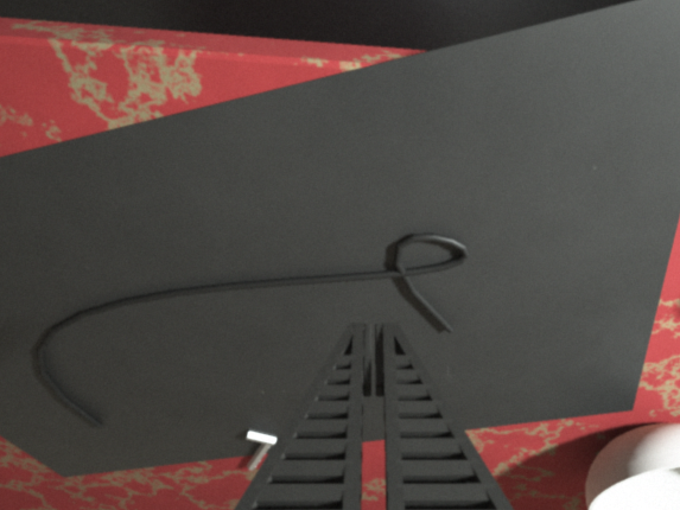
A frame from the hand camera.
For alignment with the hex key at pixel x=262, y=448, the direction of travel is left.
For alignment with point x=249, y=102, the direction of travel is left.
For alignment with the bowl at pixel x=671, y=488, the direction of travel is right.
For alignment with point x=18, y=331, the direction of travel is left.
Measured along the approach axis, the fingertips are short of the hex key at pixel x=262, y=448 by 9.0 centimeters.
Relative to the camera, point x=18, y=331 sits at a depth of 24.8 centimeters.
